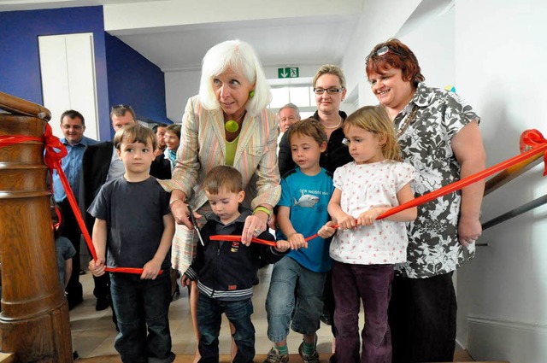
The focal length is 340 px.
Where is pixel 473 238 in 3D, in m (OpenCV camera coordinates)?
(0.85, 0.24, 1.44)

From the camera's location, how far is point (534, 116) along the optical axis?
55.5 inches

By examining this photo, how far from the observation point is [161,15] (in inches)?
212

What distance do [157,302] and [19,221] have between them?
0.70 m

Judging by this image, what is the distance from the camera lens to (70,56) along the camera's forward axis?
5.38 m

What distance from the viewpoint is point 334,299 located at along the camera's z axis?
63.9 inches

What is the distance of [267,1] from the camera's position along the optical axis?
5.27 meters

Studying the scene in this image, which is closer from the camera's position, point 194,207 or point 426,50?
point 194,207

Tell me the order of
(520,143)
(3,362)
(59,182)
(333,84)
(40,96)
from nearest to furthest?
(3,362) < (520,143) < (333,84) < (59,182) < (40,96)

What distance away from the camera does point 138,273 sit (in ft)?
5.10

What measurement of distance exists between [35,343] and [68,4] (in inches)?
226

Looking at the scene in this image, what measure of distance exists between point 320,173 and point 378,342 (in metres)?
0.80

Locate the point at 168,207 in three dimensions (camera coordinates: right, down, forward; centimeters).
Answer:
(-50, 13, 160)

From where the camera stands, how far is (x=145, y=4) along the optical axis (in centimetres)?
538

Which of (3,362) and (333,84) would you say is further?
(333,84)

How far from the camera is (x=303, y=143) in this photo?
1649 millimetres

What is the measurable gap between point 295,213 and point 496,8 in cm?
139

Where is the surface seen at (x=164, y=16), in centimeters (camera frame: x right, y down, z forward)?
(-173, -263, 538)

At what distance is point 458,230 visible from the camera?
58.4 inches

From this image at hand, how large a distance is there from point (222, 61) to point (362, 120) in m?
0.64

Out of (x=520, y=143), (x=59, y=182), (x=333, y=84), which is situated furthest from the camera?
(x=59, y=182)

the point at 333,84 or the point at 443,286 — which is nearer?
the point at 443,286

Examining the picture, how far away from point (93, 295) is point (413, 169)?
3.38 m
